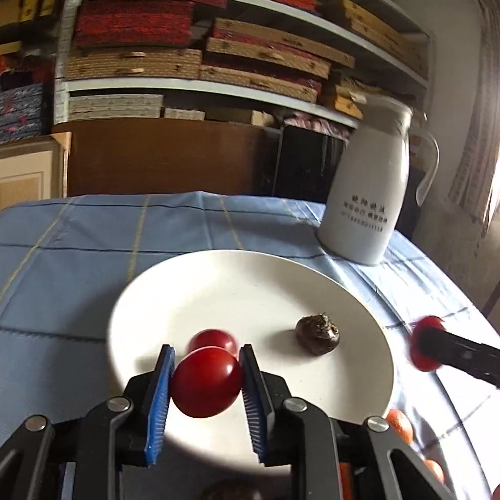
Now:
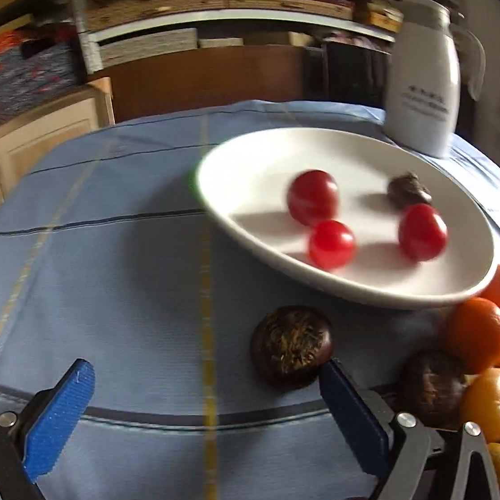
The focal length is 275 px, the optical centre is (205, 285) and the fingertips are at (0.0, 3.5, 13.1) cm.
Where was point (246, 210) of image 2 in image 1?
[155, 354]
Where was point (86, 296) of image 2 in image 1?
[14, 412]
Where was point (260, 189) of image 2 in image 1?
[176, 326]
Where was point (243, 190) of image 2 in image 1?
[156, 328]
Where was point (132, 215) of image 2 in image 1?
[57, 333]
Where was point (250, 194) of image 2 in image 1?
[166, 331]
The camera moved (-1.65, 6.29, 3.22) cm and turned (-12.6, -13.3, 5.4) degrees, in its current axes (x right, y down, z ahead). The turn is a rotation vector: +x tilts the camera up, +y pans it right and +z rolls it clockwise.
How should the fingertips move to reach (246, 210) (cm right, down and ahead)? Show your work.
Same point in image 1: (155, 354)
Lens distortion: small
Corrected for the turn = (155, 354) rotated by (12.6, 13.3, -5.4) degrees = (224, 293)
Parallax in y = 293 − 210 = 83 px
Pixels from centre = 293 − 285 = 8 px
Depth = (focal length × move down − pixels from centre × move ahead) ÷ parallax = (275 × 6.29 − 8 × 3.22) ÷ 83 = (1729.75 − 25.76) ÷ 83 = 1703.99 ÷ 83 = 20.5 cm
Right of the camera = (x − centre x) × depth ÷ focal length = (246 − 205) × 20.5 ÷ 275 = 3.1 cm
Down from the camera = (y − centre y) × depth ÷ focal length = (210 − 285) × 20.5 ÷ 275 = -5.6 cm
Offset = (right, down, depth) − fingertips = (3.1, -5.6, 20.5) − (0.0, 3.5, 13.1) = (3.1, -9.1, 7.4) cm
If I closed now, would that point be between the fingertips? no
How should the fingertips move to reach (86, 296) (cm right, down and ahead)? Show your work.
Same point in image 1: (14, 412)
Lens distortion: too large to triangulate
Estimated depth ≈ 17.6 cm
Right of the camera ≈ -8.2 cm
Down from the camera ≈ 0.8 cm
Offset = (right, down, depth) − fingertips = (-8.2, 0.8, 17.6) − (0.0, 3.5, 13.1) = (-8.2, -2.7, 4.5) cm
If I closed now, would that point be between the fingertips? no
